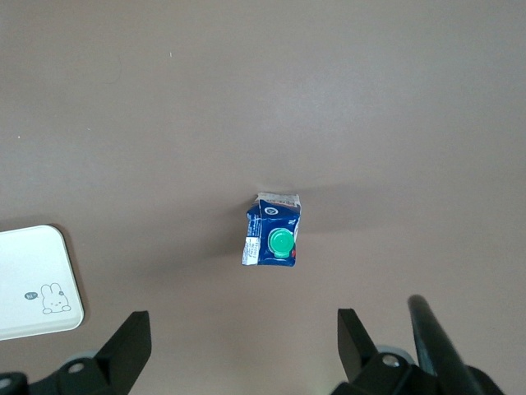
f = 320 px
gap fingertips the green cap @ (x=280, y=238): 23.2 centimetres
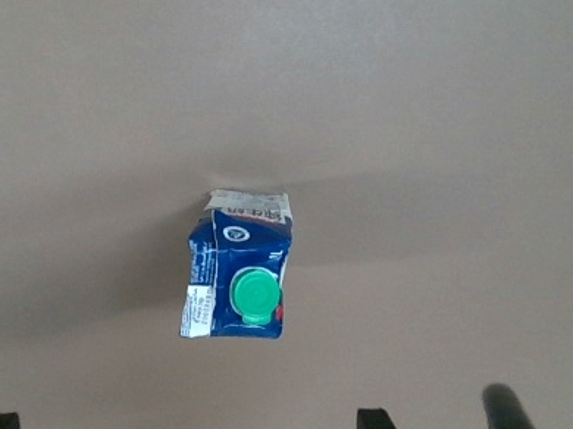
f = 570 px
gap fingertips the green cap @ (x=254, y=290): 20.4 centimetres
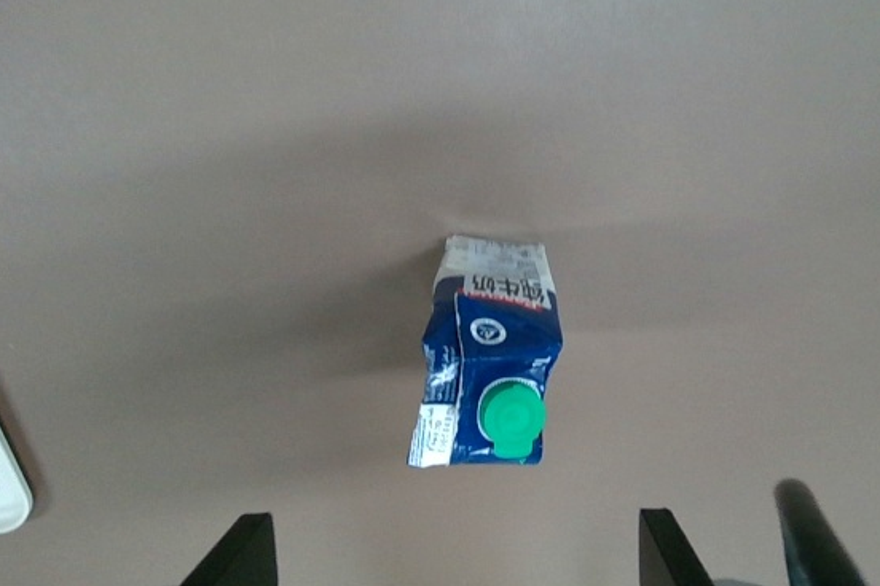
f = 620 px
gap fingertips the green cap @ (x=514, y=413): 12.9 centimetres
